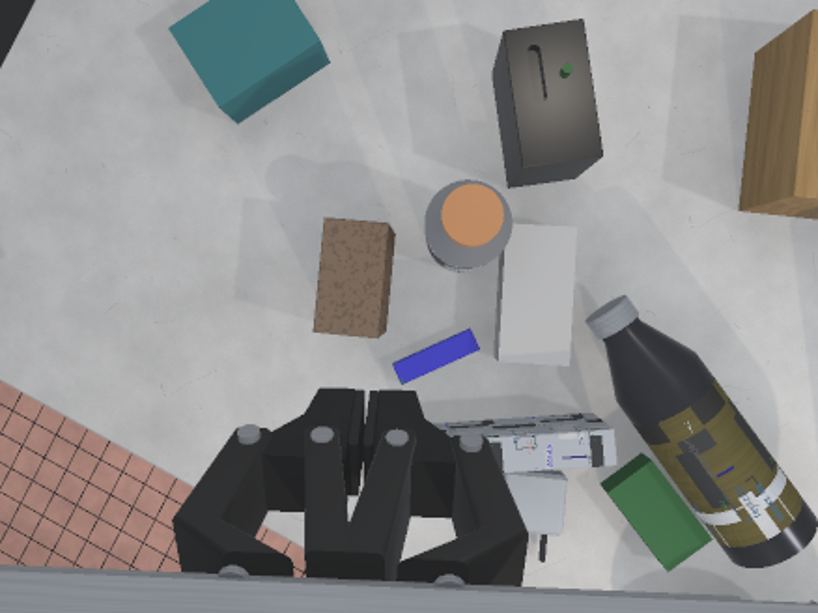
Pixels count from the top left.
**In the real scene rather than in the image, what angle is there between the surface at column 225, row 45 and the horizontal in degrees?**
0

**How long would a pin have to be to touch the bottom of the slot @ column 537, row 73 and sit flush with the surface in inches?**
0.4

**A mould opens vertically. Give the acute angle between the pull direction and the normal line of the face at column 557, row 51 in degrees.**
0

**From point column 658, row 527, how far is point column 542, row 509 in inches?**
2.8

